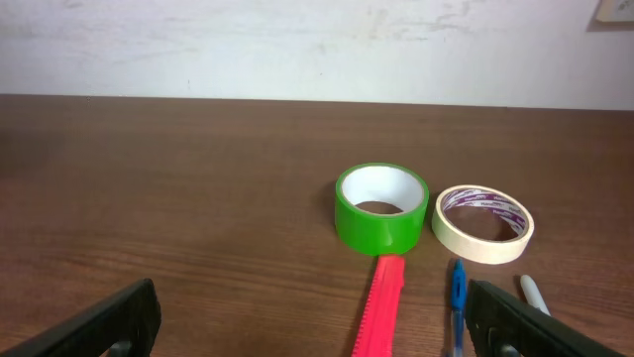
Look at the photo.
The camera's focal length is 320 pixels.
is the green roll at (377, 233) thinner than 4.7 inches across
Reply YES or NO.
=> YES
